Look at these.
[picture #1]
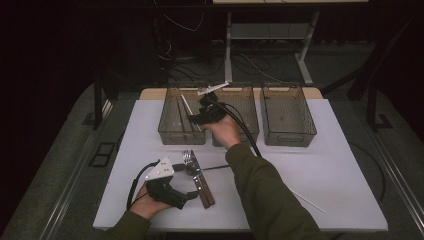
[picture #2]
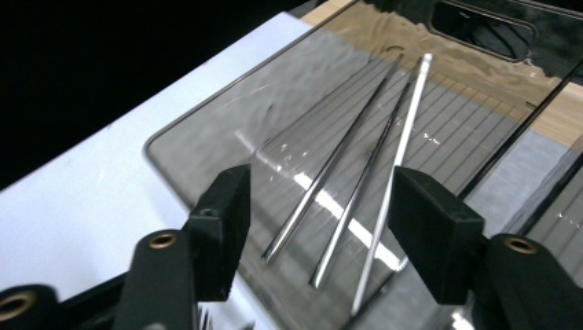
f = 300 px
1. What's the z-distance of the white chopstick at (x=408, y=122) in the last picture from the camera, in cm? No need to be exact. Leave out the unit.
25
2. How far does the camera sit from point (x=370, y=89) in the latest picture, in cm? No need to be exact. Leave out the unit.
28
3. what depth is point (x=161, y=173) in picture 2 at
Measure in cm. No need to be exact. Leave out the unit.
17
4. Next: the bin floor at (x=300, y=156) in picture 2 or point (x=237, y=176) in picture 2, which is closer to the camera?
point (x=237, y=176) in picture 2
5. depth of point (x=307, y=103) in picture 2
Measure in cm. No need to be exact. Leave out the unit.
27
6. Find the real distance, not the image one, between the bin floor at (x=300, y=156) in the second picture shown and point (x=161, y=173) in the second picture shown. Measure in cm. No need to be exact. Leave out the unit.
12
